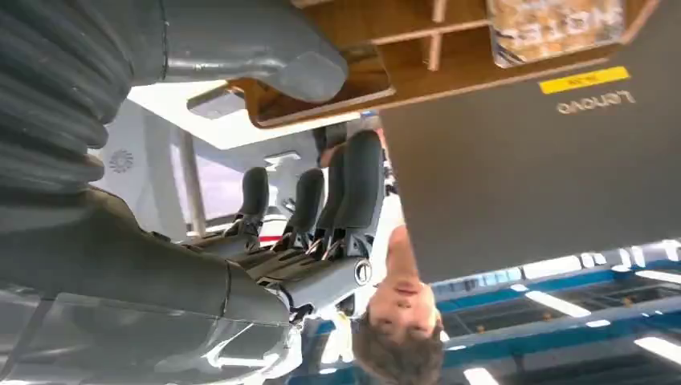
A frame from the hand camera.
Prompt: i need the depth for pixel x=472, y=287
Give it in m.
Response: 4.694

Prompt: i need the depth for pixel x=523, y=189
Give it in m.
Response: 0.277

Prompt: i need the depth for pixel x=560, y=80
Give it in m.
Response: 0.304

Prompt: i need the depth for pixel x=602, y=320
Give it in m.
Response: 3.307

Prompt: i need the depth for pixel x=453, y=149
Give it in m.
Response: 0.294

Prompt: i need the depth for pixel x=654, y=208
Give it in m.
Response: 0.263

